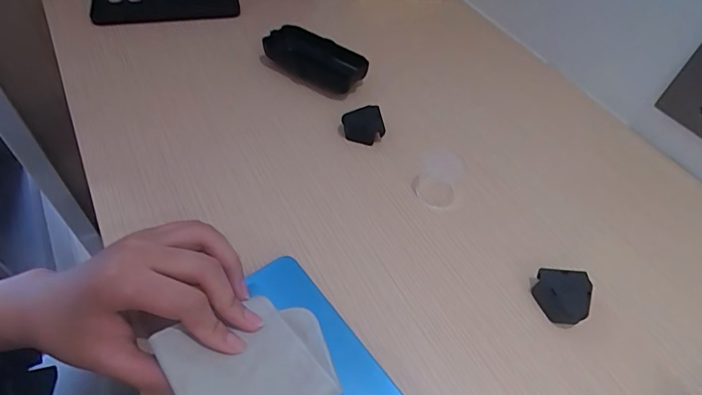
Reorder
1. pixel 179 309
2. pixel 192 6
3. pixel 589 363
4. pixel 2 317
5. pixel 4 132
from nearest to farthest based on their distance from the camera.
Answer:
1. pixel 179 309
2. pixel 2 317
3. pixel 589 363
4. pixel 192 6
5. pixel 4 132

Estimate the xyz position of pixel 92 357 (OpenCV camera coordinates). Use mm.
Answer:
(-146, 91, 244)

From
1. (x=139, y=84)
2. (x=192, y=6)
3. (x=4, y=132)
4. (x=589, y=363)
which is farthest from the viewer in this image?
(x=4, y=132)

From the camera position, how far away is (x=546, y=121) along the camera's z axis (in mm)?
428

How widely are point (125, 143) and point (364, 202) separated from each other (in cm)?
22.0

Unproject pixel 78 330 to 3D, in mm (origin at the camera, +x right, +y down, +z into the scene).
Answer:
(-153, 75, 241)

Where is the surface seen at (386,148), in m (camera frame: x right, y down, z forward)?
(0.034, -0.046, 0.405)

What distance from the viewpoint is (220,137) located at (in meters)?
0.398

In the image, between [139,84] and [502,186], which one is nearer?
[502,186]

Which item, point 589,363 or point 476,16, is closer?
point 589,363

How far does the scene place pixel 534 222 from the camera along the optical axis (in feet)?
1.165

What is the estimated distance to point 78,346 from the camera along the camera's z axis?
24.4 centimetres

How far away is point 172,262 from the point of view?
0.820 ft

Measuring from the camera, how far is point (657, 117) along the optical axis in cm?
43.4

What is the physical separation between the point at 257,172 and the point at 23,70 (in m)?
0.393

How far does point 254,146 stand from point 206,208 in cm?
7.5

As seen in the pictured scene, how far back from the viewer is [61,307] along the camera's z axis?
0.812ft

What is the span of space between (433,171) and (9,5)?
0.511 metres

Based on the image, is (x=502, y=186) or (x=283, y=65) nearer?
(x=502, y=186)

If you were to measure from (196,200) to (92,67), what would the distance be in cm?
23.0

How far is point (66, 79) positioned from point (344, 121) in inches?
11.27

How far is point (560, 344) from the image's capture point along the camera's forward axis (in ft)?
0.984

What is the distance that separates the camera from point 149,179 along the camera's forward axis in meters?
0.359
